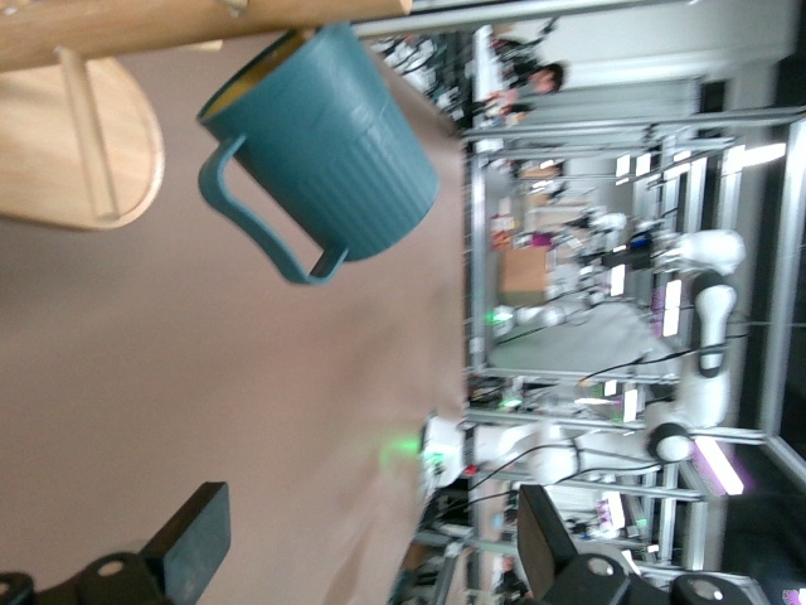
the cup at (321,139) lateral position vs fingertips: Left: 26 mm
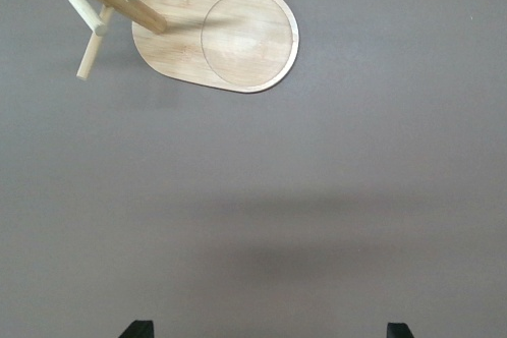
the rack at (221,33) lateral position vs fingertips: Left: 88 mm
